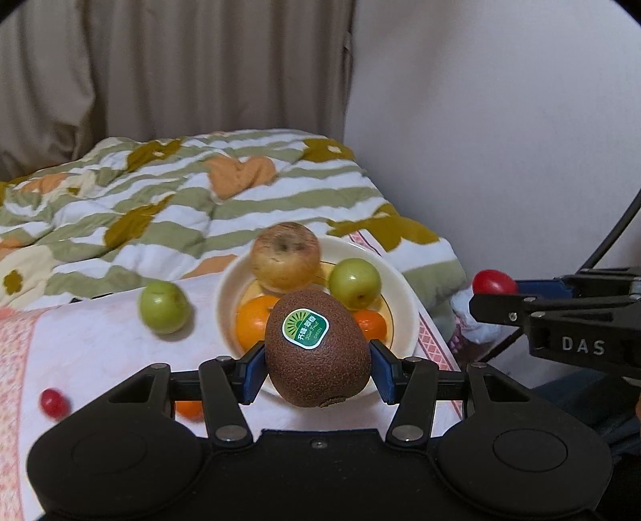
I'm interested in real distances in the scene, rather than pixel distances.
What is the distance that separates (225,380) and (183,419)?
0.176 meters

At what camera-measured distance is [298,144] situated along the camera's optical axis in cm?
99.9

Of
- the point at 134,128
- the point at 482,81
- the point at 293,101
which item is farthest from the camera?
the point at 293,101

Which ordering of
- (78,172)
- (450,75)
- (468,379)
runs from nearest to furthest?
(468,379) → (450,75) → (78,172)

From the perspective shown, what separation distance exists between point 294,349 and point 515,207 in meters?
0.687

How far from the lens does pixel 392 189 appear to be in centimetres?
104.8

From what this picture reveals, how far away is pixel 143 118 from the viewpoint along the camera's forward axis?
1015 mm

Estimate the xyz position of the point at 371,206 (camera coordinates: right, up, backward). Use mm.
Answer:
(134, 193, -758)

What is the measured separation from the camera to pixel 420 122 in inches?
31.70

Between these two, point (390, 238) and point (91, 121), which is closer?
point (390, 238)

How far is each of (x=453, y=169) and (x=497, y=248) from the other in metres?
0.255

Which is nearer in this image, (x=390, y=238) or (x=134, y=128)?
(x=390, y=238)

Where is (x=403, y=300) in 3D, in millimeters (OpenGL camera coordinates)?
(87, -22, -306)

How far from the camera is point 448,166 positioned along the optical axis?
75.5 cm

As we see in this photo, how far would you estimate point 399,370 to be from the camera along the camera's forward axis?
110 mm

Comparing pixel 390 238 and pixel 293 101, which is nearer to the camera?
pixel 390 238

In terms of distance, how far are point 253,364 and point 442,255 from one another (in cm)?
51.1

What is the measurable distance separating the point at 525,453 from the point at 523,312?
10.1 centimetres

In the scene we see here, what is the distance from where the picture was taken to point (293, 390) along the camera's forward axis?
126 mm

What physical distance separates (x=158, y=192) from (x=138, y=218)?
5.77 inches

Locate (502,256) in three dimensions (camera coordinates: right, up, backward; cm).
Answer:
(46.0, 5.9, -65.4)

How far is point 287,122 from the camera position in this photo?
131.4cm

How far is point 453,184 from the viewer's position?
0.758 m
